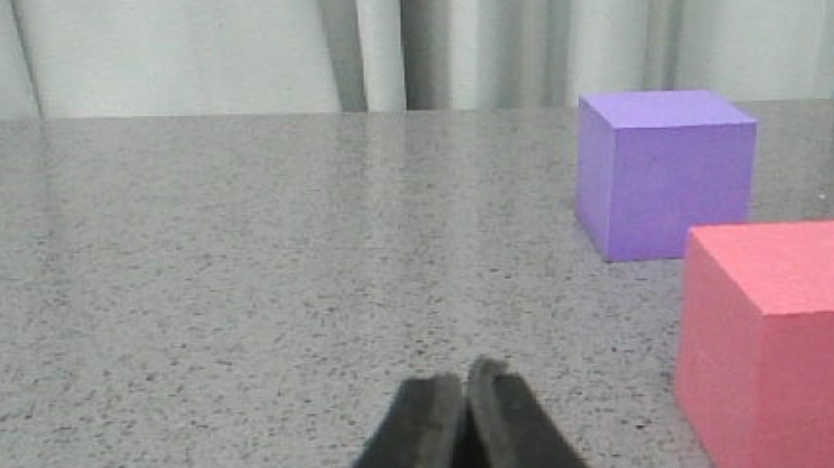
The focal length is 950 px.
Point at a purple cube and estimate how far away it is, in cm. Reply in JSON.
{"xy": [666, 155], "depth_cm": 39.1}
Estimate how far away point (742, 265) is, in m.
0.258
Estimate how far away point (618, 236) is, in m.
0.403
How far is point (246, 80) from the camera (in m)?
0.641
